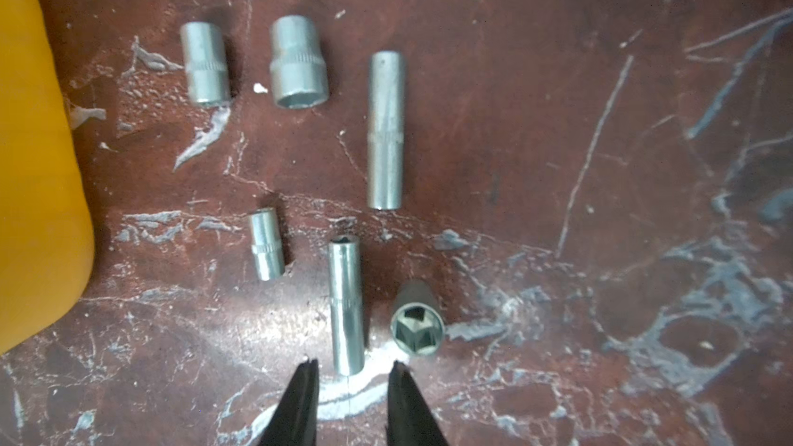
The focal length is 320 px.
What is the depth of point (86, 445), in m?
0.165
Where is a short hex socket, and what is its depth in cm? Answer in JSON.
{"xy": [298, 65], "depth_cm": 9.8}
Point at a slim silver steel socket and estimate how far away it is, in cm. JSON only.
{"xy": [264, 222], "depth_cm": 11.7}
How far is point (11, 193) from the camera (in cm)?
11.0
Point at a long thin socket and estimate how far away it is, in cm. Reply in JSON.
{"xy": [346, 297], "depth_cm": 11.3}
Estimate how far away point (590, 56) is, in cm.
9.7
